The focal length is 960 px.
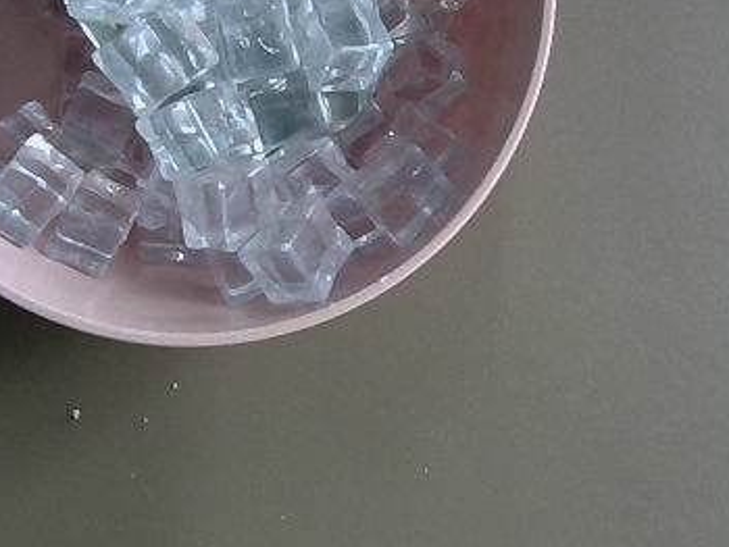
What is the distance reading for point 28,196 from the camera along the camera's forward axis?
28.8cm

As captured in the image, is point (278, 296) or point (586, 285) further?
point (586, 285)

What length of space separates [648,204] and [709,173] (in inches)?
1.01

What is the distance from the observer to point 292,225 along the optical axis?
27.2cm

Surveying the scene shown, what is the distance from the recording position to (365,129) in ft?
0.948

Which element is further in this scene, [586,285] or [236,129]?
[586,285]

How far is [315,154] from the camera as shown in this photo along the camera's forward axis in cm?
27.9

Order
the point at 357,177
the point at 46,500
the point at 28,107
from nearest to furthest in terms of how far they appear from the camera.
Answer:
the point at 357,177, the point at 28,107, the point at 46,500

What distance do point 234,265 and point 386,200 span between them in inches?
1.92

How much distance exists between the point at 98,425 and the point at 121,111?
120 millimetres

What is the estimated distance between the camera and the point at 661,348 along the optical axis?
35.6cm

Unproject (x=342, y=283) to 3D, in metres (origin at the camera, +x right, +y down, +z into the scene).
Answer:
(-0.006, 0.003, 0.269)

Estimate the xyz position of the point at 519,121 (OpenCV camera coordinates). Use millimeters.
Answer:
(41, -41, 257)

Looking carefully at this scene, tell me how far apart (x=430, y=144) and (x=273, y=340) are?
106 millimetres

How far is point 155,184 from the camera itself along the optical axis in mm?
295

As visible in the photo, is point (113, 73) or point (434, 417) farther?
point (434, 417)

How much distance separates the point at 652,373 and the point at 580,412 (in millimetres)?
31

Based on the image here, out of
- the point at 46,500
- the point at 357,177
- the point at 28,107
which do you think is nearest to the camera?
the point at 357,177

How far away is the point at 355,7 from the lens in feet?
0.863

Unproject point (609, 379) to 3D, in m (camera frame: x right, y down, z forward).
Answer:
(0.089, 0.039, 0.355)

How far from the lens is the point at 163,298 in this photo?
0.294 meters

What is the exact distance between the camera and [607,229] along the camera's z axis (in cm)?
35.6

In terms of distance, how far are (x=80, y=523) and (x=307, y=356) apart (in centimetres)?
10.1
